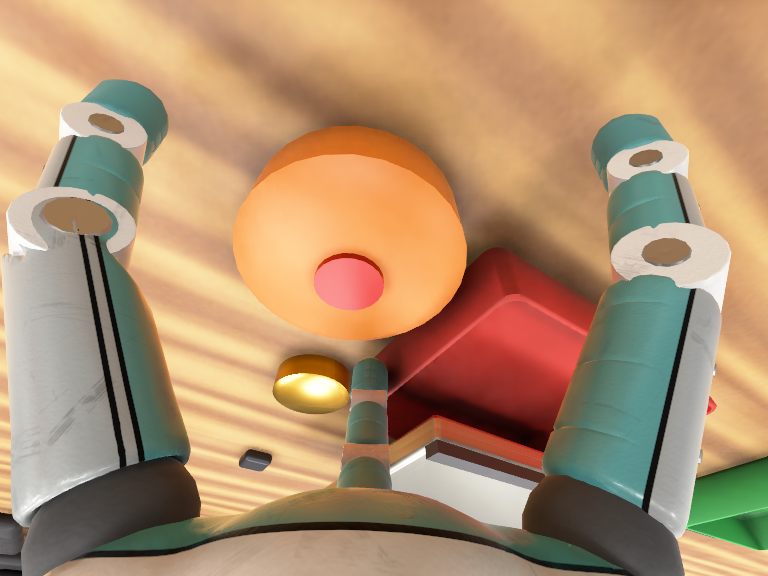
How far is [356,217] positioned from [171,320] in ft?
0.476

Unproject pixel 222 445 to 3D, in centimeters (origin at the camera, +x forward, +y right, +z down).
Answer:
(30.8, -13.9, 13.5)

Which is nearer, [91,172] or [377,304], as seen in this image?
[91,172]

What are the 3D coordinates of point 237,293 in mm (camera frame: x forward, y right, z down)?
(187, -76, 3)

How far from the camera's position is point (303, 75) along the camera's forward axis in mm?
119

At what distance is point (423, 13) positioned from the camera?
10.8cm

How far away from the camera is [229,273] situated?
17.8cm

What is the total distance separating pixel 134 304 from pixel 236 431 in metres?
0.268

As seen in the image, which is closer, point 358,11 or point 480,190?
point 358,11

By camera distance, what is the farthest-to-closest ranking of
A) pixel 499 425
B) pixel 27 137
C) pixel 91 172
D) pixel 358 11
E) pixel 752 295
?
1. pixel 499 425
2. pixel 752 295
3. pixel 27 137
4. pixel 358 11
5. pixel 91 172

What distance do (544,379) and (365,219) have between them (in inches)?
7.04

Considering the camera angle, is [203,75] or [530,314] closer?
[203,75]

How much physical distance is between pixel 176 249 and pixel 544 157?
16.5cm

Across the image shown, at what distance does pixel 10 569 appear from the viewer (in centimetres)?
57.1

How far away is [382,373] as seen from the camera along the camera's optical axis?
0.180 m

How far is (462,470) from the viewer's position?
7.46 inches

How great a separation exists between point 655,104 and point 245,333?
21.4cm

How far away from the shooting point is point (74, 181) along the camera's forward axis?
69 mm

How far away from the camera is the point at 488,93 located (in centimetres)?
12.2

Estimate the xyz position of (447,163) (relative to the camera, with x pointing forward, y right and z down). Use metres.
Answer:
(0.139, 0.025, -0.048)

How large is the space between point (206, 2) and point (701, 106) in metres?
0.166

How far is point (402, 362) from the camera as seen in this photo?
18.5cm

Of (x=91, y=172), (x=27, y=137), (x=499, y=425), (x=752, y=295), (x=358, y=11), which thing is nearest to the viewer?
(x=91, y=172)
